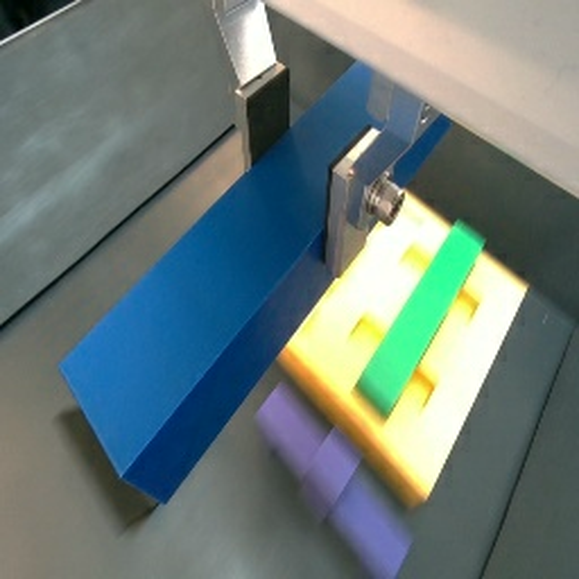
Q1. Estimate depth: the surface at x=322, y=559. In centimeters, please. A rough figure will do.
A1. 35 cm

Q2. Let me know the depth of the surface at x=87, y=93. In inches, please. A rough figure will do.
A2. 19 in

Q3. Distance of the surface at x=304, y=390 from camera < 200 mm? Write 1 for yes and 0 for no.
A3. 0

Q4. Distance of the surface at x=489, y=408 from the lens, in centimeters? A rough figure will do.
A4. 41 cm

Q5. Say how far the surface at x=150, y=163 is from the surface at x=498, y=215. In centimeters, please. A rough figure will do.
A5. 49 cm

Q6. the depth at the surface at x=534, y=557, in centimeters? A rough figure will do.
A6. 32 cm

